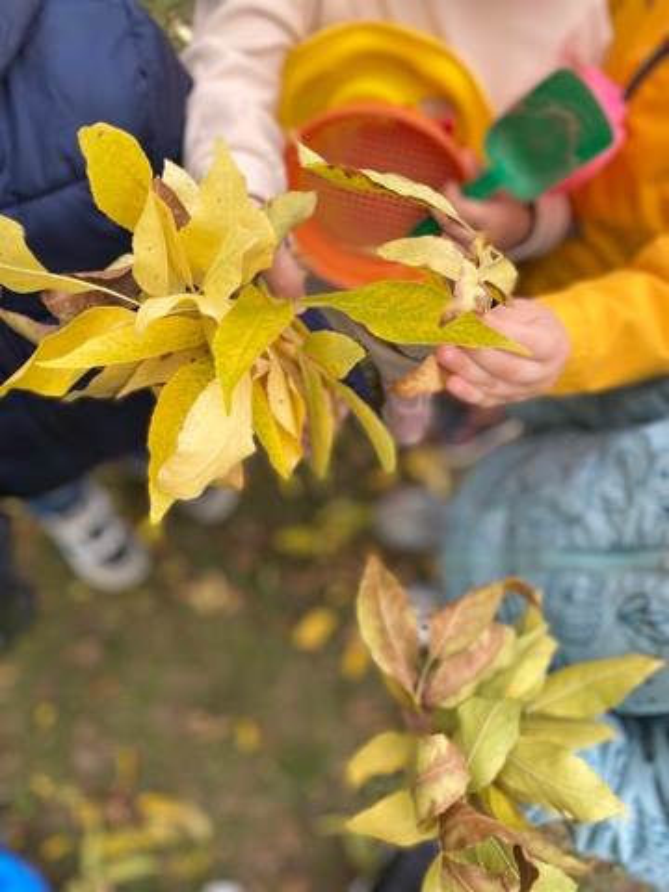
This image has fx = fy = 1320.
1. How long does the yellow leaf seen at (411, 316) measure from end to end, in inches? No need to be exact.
About 4 in
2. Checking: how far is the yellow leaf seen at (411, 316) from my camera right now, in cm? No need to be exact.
About 65 cm
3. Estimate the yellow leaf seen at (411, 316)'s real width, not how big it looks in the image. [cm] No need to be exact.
About 3 cm
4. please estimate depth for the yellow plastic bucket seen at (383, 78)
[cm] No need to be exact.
About 95 cm
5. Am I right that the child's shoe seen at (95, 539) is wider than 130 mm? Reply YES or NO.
NO
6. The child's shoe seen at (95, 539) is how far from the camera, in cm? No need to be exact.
About 123 cm
